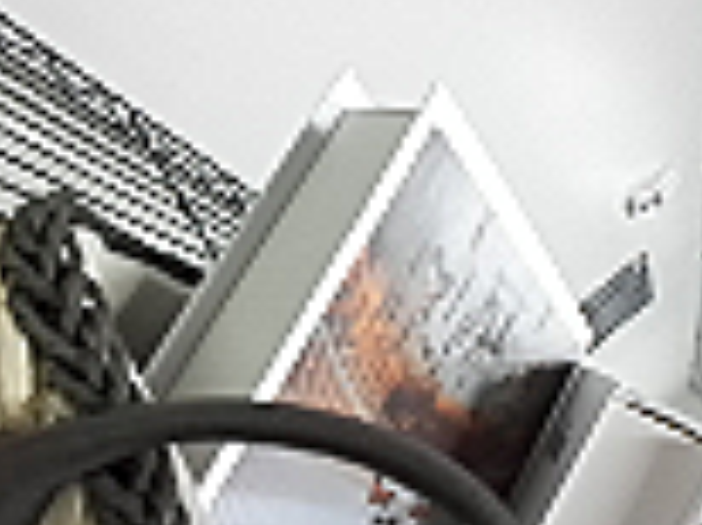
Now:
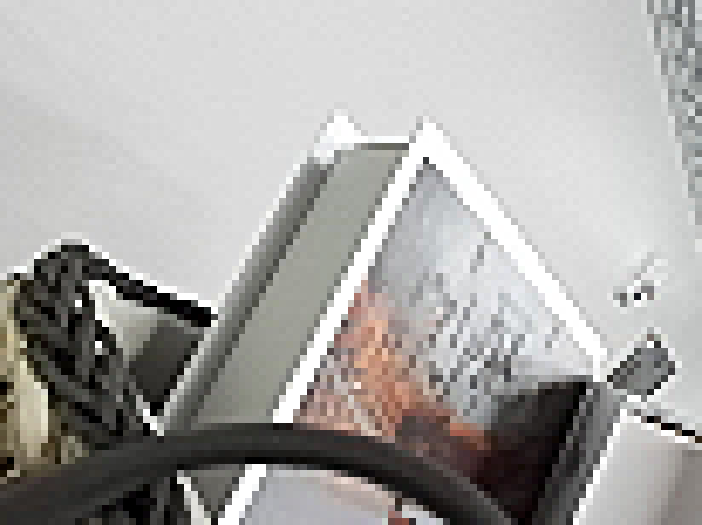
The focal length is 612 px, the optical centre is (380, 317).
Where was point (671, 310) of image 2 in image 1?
[669, 228]
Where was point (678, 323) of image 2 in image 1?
[670, 245]
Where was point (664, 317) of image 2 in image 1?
[661, 235]
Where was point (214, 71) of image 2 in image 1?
out of view
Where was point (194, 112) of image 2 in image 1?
out of view
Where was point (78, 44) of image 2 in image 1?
out of view
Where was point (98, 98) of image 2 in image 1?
out of view
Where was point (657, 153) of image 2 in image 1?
[699, 51]
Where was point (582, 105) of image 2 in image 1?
out of view
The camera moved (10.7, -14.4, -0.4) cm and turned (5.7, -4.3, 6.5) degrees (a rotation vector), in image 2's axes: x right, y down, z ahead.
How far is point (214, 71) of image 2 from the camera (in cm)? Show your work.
In image 1: out of view, so can't triangulate
Depth by eye ≈ 56.2 cm
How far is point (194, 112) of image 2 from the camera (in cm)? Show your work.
In image 1: out of view, so can't triangulate
Depth by eye ≈ 57.5 cm
